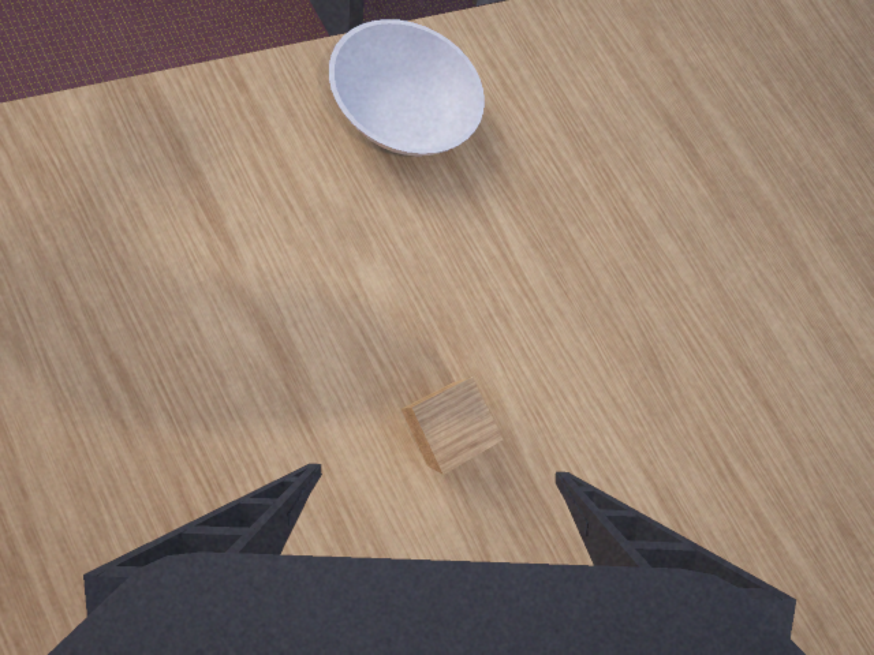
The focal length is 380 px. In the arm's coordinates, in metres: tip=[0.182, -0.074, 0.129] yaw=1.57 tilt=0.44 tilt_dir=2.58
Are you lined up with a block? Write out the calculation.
Block: pixel (452, 425)
Spot straight below the gripper: (407, 455)
Offset right in the picture: about 0.015 m
Offset up in the picture: about 0.017 m
Picture right, in the arm's axes = (cos(yaw), sin(yaw)) = (cos(1.57), sin(1.57)) = (0.001, 1.000)
Picture up, in the arm's axes = (-sin(yaw), cos(yaw)) = (-1.000, 0.001)
Move = offset right * picture right + offset up * picture up = 0.015 * (0.001, 1.000) + 0.017 * (-1.000, 0.001) = (-0.017, 0.015) m
New position = tip + move = (0.182, -0.074) + (-0.017, 0.015) = (0.165, -0.059) m
Distance to move = sqrt((-0.017)^2 + 0.015^2) = 0.023 m
Lined up (within 0.02 m)? 0.023 >= 0.02, so no
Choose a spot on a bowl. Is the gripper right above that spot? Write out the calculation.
Bowl: pixel (406, 88)
Spot straight below the gripper: (407, 455)
Offset right in the picture: about -0.013 m
Offset up in the picture: about 0.233 m
Picture right, in the arm's axes = (cos(yaw), sin(yaw)) = (cos(1.57), sin(1.57)) = (0.001, 1.000)
Picture up, in the arm's axes = (-sin(yaw), cos(yaw)) = (-1.000, 0.001)
Move = offset right * picture right + offset up * picture up = -0.013 * (0.001, 1.000) + 0.233 * (-1.000, 0.001) = (-0.233, -0.013) m
New position = tip + move = (0.182, -0.074) + (-0.233, -0.013) = (-0.051, -0.087) m
Distance to move = sqrt((-0.233)^2 + (-0.013)^2) = 0.233 m
Lined up (within 0.02 m)? 0.233 >= 0.02, so no
